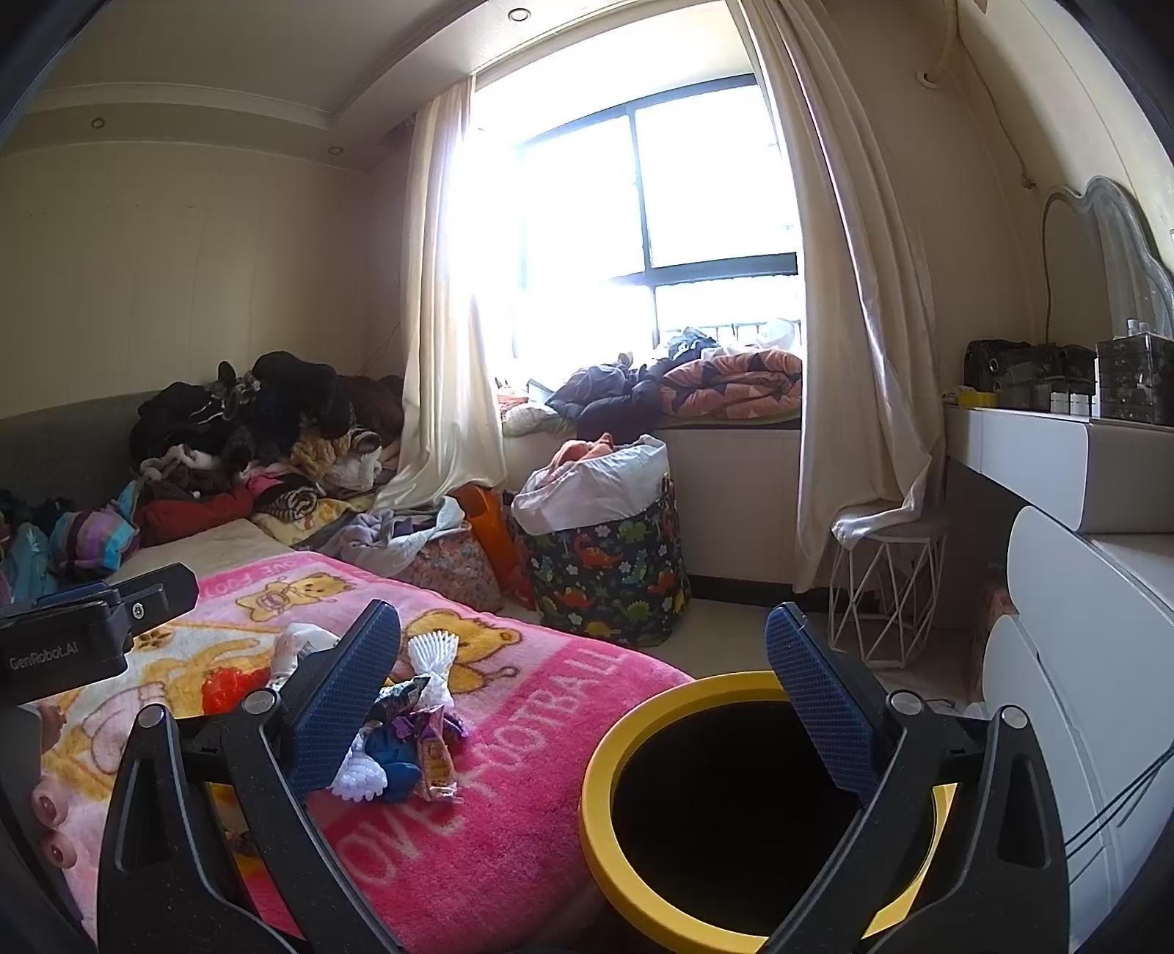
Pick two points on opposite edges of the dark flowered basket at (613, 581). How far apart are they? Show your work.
Physical size ≈ 50.7 cm
Opposite edges: (535, 599), (682, 555)
Size in pixels = √((682 − 535)² + (599 − 555)²) = 153 px
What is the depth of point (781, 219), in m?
1.823
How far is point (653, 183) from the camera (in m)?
2.114
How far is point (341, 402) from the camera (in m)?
1.667
